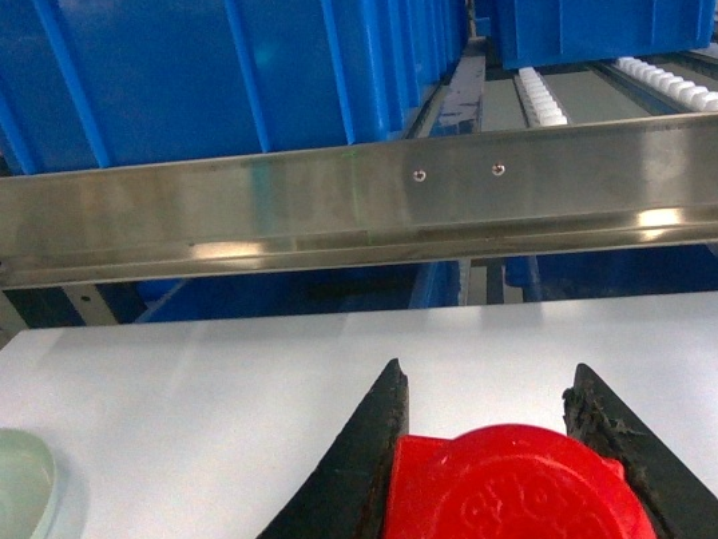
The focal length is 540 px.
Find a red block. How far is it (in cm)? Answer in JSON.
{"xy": [515, 502], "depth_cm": 6.3}
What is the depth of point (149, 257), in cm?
44.6
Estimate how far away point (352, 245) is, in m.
0.423
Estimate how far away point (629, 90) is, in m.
0.719
